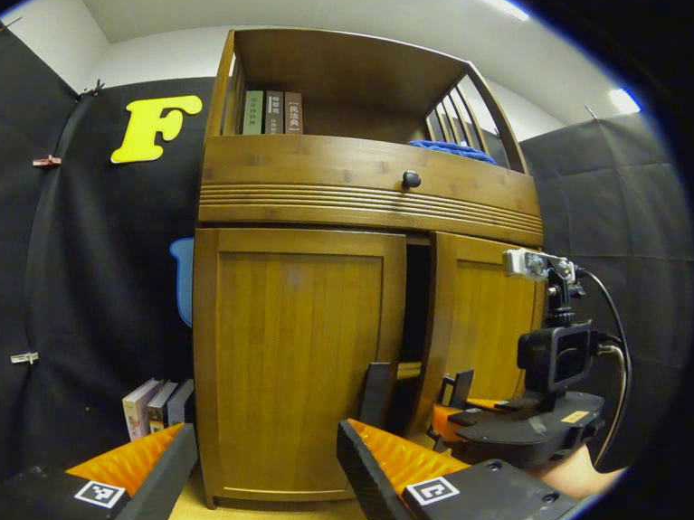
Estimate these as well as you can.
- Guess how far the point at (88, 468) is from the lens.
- Approximately 4.6 cm.
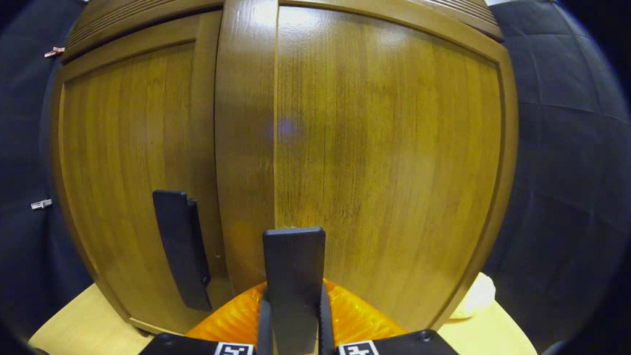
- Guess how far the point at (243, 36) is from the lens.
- Approximately 10.5 cm.
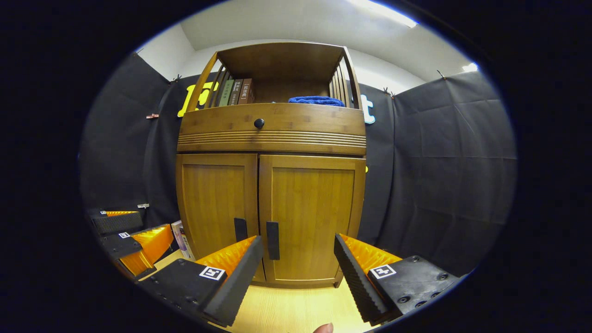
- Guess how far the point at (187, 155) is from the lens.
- Approximately 34.9 cm.
